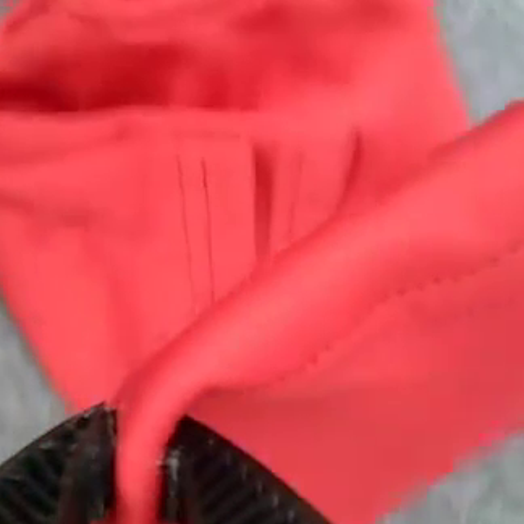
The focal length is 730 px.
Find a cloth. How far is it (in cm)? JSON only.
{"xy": [235, 206], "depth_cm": 18.2}
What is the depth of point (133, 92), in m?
0.17
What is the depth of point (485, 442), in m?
0.22
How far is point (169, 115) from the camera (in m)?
0.17
